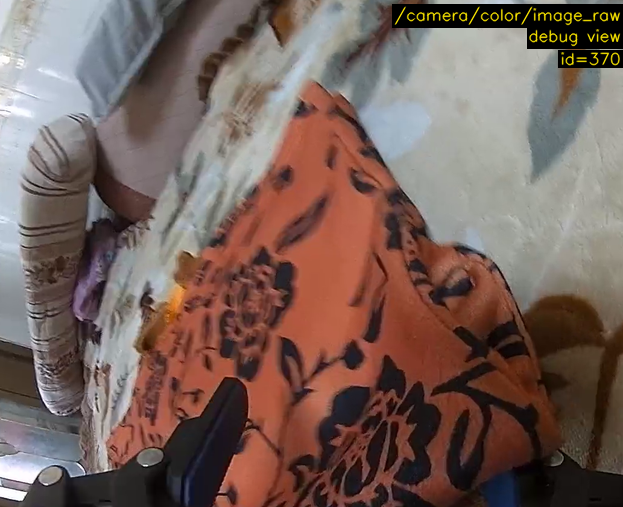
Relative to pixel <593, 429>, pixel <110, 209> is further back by 64.6 cm.
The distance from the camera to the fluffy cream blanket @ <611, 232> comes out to 9.6 cm.
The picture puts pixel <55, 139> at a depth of 54.3 cm.
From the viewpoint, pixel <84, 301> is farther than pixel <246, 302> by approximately 46.7 cm.
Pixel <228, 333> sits 22.5 cm from the camera.
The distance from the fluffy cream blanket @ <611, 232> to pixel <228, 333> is 21.0 cm.
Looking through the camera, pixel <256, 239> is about 23.8 cm away.
